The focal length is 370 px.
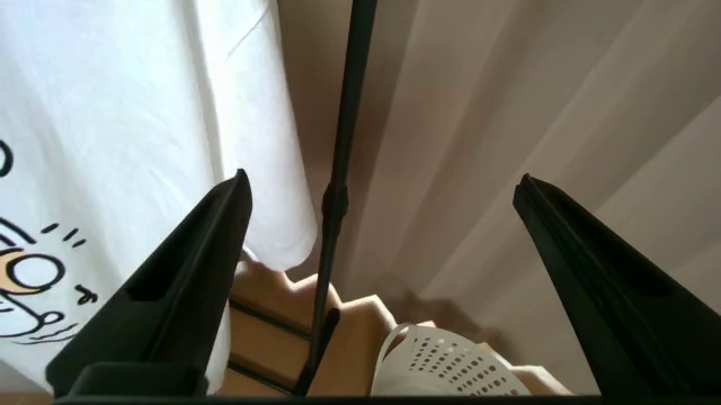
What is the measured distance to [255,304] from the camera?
118.2 centimetres

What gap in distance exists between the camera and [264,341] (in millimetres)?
1127

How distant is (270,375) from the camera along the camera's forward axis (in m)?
1.073

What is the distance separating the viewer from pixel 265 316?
116.7cm

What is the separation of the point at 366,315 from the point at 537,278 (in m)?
0.632

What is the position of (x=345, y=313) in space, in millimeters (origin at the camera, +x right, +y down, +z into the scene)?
(-42, 384, 1261)

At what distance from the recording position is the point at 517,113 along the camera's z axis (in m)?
0.567

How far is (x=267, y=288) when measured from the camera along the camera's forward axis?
1225 millimetres

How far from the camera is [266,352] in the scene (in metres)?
1.108

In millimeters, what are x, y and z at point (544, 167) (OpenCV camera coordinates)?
(319, -60, 616)

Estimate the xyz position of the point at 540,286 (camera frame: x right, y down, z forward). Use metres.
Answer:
(0.416, 0.191, 0.823)

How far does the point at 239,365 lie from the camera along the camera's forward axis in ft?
3.502

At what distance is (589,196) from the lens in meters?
0.616

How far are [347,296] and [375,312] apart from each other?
0.387 ft
